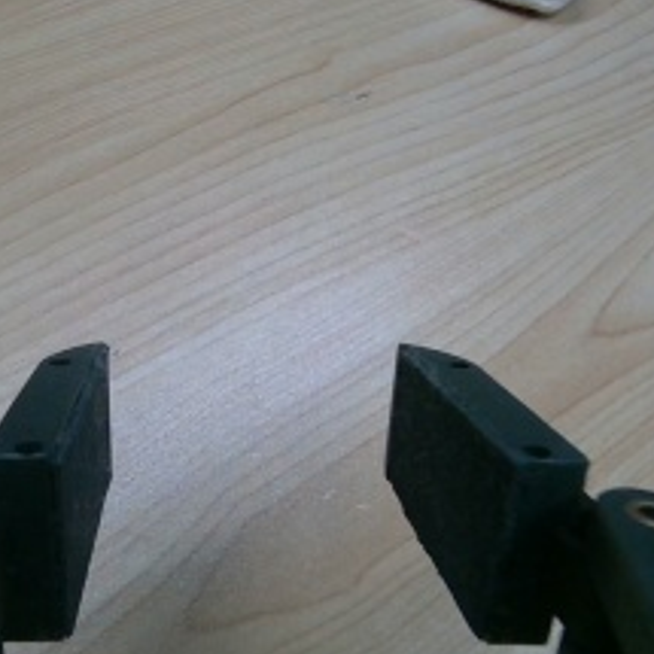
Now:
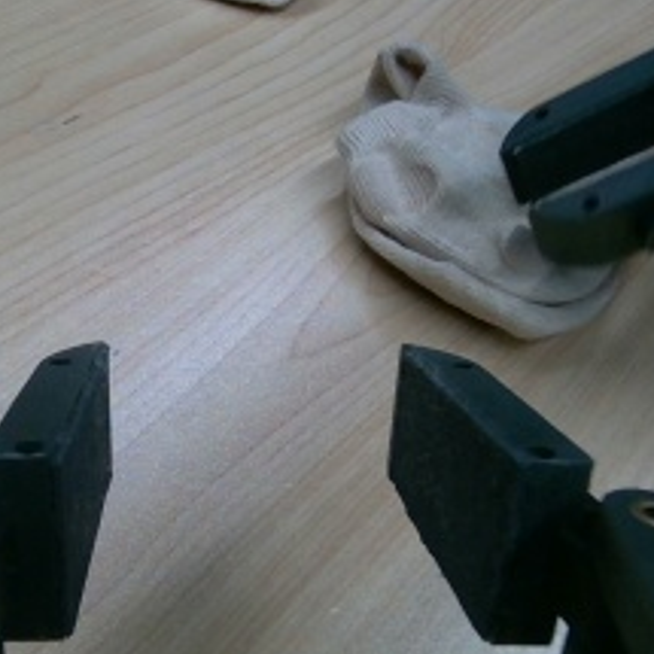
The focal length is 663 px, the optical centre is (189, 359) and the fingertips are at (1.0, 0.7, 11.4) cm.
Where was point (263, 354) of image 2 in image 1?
[564, 329]
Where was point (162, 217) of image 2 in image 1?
[460, 192]
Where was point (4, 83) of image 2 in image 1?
[297, 56]
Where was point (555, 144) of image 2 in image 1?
out of view
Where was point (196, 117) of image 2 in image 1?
[479, 106]
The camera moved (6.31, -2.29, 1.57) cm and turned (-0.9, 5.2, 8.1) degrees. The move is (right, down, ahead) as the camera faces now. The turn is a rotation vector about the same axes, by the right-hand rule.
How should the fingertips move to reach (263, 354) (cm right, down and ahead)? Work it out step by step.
Same point in image 1: (564, 329)
Lens distortion: small
Without the rotation = (564, 329) rotated by (0.9, -5.2, -8.1) degrees = (481, 274)
Shift in x = 481 - 263 = 218 px
Pixels from centre = 481 - 189 = 292 px
Depth = (focal length · move right - pixels from centre · move ahead) / shift = (663 · 6.31 - 292 · 1.57) / 218 = (4183.53 - 458.44) / 218 = 3725.09 / 218 = 17.1 cm
Right of the camera = (x - centre x) · depth / focal length = (263 - 189) · 17.1 / 663 = 1.9 cm
Down from the camera = (y - centre y) · depth / focal length = (354 - 359) · 17.1 / 663 = -0.1 cm
Offset = (right, down, depth) - fingertips = (1.9, -0.1, 17.1) - (1.0, 0.7, 11.4) = (0.9, -0.8, 5.7) cm
Between the fingers? no
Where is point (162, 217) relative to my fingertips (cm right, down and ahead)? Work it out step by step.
Same point in image 1: (460, 192)
Lens distortion: small
Without the rotation = (460, 192) rotated by (0.9, -5.2, -8.1) degrees = (367, 155)
Shift in x = 367 - 162 = 205 px
Pixels from centre = 367 - 189 = 178 px
Depth = (focal length · move right - pixels from centre · move ahead) / shift = (663 · 6.31 - 178 · 1.57) / 205 = (4183.53 - 279.46) / 205 = 3904.07 / 205 = 19.0 cm
Right of the camera = (x - centre x) · depth / focal length = (162 - 189) · 19.0 / 663 = -0.8 cm
Down from the camera = (y - centre y) · depth / focal length = (217 - 359) · 19.0 / 663 = -4.1 cm
Offset = (right, down, depth) - fingertips = (-0.8, -4.1, 19.0) - (1.0, 0.7, 11.4) = (-1.8, -4.8, 7.6) cm
Between the fingers? no
